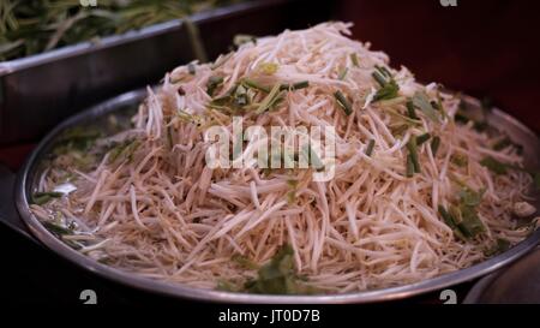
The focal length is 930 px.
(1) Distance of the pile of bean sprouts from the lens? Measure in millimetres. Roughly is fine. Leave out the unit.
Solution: 751
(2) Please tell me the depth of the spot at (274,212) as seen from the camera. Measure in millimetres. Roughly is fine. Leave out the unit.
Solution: 749
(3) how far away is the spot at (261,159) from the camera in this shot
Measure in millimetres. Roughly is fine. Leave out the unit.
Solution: 769
